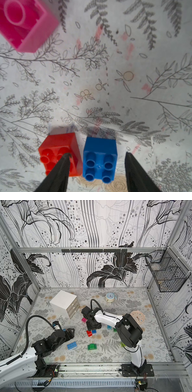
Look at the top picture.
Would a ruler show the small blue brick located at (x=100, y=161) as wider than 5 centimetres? no
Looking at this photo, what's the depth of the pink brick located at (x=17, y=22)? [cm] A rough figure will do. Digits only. 7
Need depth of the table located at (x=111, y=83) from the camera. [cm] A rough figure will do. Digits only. 10
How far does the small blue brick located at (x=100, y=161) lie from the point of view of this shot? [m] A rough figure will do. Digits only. 0.10
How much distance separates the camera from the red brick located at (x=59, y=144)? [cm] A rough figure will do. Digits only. 10
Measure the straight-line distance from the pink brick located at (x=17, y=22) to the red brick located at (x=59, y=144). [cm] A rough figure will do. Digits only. 9
